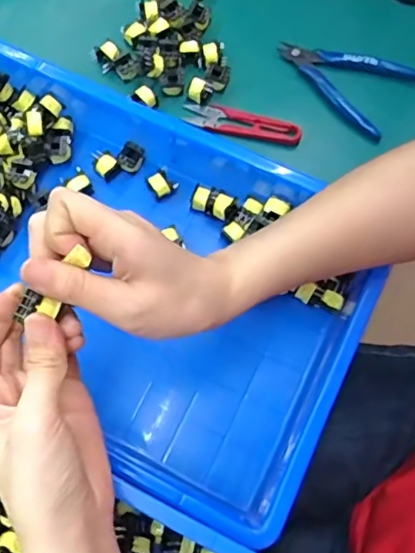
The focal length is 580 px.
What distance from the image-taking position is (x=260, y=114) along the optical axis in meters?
0.499

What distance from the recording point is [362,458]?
0.519 meters

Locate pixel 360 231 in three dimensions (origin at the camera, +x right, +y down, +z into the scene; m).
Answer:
(0.092, -0.028, 0.356)

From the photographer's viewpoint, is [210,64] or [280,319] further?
[210,64]

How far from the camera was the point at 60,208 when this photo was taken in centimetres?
28.4

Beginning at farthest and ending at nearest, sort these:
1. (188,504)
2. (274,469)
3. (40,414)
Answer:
(274,469) > (188,504) > (40,414)

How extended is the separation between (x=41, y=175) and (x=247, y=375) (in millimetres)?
230

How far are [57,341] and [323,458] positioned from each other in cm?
31.2

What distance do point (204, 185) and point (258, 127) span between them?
71 mm

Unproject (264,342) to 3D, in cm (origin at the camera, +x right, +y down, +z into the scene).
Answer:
(4.3, 5.0, 45.6)

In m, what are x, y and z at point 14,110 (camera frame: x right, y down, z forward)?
(-0.161, -0.139, 0.469)

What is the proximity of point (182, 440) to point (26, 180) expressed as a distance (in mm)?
232

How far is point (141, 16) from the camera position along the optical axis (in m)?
0.516

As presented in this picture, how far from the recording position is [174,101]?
1.651 ft

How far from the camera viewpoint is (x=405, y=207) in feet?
1.170

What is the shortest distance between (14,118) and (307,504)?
16.45 inches

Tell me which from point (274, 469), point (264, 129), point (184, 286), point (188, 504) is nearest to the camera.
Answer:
point (184, 286)

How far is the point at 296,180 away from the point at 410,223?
9.6cm

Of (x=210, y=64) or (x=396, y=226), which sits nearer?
(x=396, y=226)

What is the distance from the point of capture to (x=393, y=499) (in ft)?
1.606

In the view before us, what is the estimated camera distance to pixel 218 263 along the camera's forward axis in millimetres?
339

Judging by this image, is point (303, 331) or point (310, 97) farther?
point (310, 97)

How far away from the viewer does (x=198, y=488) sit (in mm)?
416
